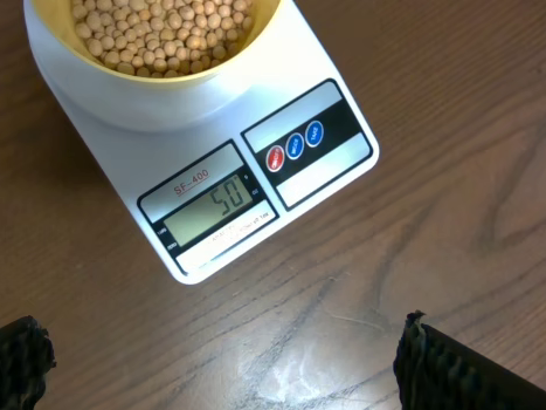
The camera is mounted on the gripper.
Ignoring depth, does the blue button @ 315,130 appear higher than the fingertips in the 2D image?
Yes.
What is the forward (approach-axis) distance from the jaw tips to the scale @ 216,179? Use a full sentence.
The along-axis distance from the fingertips to the scale @ 216,179 works out to 13.8 cm.
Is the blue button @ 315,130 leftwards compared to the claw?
no
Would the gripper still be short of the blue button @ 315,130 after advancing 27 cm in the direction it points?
no
